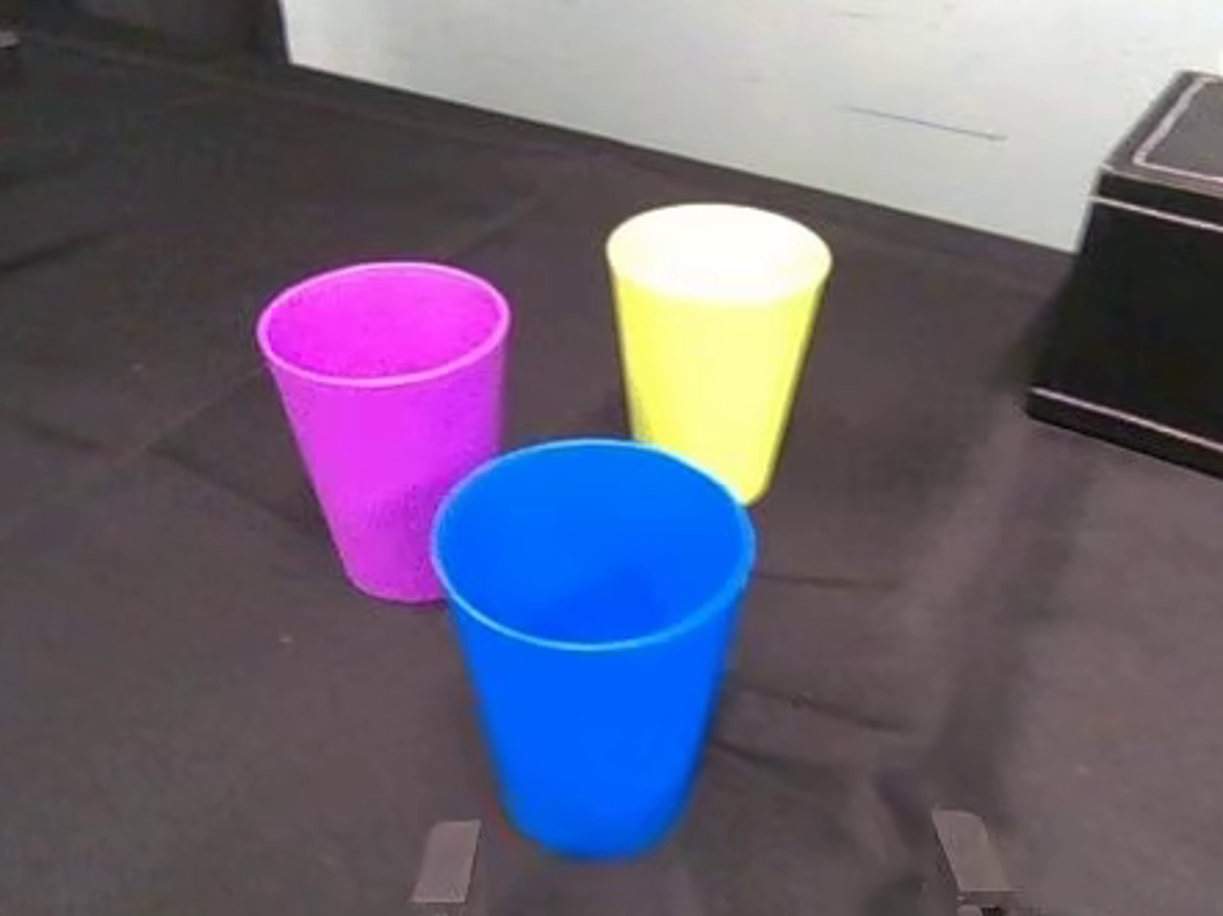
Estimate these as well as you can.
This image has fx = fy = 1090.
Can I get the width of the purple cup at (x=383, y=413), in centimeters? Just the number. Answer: 5.4
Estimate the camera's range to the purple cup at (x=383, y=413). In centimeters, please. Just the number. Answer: 26.5
